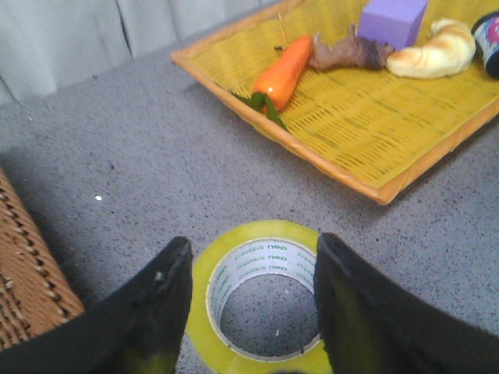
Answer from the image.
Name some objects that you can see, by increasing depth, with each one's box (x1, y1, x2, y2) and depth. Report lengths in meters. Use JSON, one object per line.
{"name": "brown wicker basket", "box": [0, 168, 83, 351], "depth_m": 0.259}
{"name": "yellow tape roll", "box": [187, 221, 332, 374], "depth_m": 0.274}
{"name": "yellow tray", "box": [172, 0, 499, 204], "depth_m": 0.395}
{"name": "orange carrot", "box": [253, 35, 313, 111], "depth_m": 0.403}
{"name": "cream bread roll", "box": [387, 18, 476, 79], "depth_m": 0.426}
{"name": "purple box", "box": [358, 0, 428, 49], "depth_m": 0.442}
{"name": "brown ginger root", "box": [308, 25, 395, 70], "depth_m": 0.456}

